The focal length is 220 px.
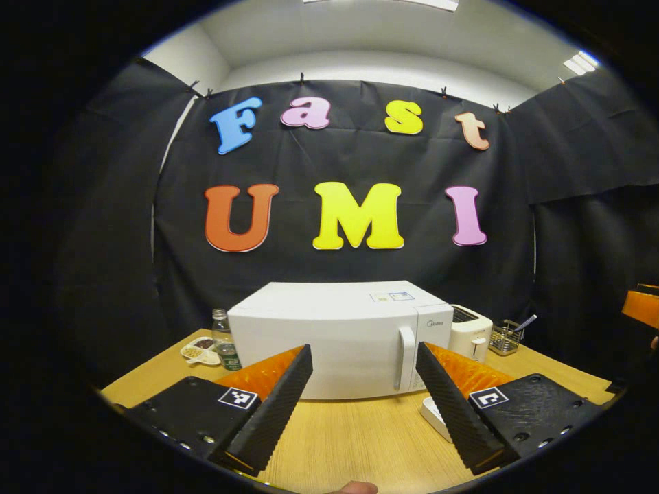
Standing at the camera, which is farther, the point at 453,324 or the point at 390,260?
the point at 390,260

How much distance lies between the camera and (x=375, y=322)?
1.085 feet

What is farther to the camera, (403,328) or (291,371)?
(403,328)

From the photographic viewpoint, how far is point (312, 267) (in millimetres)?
806

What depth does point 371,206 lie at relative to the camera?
0.820 metres

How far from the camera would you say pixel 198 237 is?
762 millimetres

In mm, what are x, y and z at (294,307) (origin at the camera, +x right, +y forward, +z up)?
(-66, 376, -120)

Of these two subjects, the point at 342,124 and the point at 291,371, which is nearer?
the point at 291,371

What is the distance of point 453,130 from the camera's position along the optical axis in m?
0.802

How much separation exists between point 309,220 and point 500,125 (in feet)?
4.018

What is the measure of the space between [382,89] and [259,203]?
0.897 meters

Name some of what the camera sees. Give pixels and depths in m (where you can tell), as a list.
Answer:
- flat white tray (432, 412): 0.242 m
- white microwave oven (337, 335): 0.330 m
- counter (357, 439)
- white toaster (471, 332): 0.370 m
- small wire basket (505, 337)
- clear bottle (224, 335)

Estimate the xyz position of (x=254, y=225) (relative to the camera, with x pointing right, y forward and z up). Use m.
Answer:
(-0.288, 0.799, 0.092)

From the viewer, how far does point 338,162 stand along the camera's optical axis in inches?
32.83

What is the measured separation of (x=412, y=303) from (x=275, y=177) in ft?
2.392

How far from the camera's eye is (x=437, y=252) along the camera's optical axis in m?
0.771

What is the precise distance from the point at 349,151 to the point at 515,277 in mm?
981

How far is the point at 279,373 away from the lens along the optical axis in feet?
0.335
